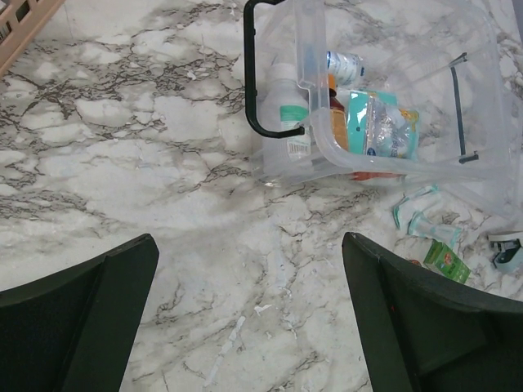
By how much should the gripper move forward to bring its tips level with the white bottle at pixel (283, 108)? 161 millimetres
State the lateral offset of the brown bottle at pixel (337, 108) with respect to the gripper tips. Right by 79 millimetres
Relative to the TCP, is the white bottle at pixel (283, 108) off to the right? Yes
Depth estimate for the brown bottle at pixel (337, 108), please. 308 millimetres
